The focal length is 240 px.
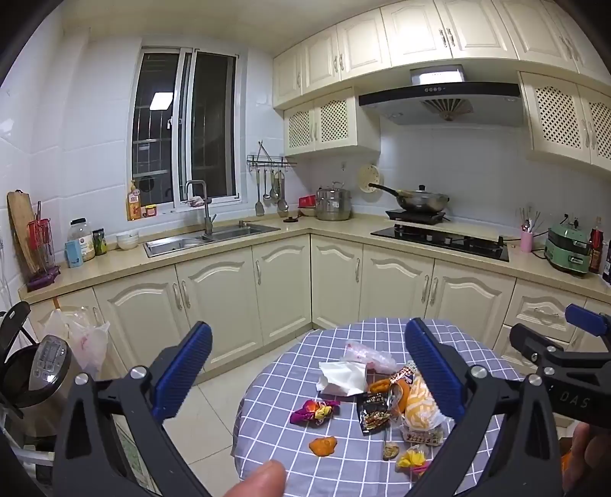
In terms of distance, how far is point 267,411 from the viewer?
0.330 metres

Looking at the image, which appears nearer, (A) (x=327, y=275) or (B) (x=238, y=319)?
(B) (x=238, y=319)

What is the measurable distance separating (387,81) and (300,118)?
817 mm

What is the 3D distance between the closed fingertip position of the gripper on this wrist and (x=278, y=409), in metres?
0.309

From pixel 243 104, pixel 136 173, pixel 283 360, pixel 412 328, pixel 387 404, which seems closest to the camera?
pixel 412 328

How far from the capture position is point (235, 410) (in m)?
1.010

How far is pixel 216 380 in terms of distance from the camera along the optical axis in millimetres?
1206

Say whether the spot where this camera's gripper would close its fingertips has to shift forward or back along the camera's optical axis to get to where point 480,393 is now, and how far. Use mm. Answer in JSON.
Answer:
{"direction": "back", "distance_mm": 78}

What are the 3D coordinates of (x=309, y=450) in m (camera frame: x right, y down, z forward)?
(0.004, 0.283, 0.256)

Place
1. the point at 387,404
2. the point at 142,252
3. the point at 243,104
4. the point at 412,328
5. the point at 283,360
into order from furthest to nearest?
the point at 243,104, the point at 142,252, the point at 283,360, the point at 387,404, the point at 412,328

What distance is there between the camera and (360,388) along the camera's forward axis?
0.350 meters

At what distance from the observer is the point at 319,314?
1.602 meters

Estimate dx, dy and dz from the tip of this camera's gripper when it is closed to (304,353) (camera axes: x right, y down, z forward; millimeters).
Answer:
(-5, 178, 355)

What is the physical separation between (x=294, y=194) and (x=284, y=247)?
850 millimetres

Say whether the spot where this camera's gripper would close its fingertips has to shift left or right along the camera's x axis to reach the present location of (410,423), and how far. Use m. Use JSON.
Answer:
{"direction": "right", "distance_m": 0.140}

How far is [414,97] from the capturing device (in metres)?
0.866

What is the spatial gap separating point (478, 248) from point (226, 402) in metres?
1.546

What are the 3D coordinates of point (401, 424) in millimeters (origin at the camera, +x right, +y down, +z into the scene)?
(149, 263, 276)

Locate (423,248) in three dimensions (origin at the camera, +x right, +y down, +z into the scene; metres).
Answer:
(0.532, -0.034, 0.983)

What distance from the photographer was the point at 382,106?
1087mm

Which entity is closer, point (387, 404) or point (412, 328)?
point (412, 328)

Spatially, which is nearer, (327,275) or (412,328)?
(412,328)

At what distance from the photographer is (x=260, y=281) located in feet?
4.295

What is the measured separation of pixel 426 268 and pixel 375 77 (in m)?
1.153

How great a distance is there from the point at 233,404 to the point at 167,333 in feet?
1.694

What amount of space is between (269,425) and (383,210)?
166.1cm

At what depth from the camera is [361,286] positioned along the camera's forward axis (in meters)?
1.295
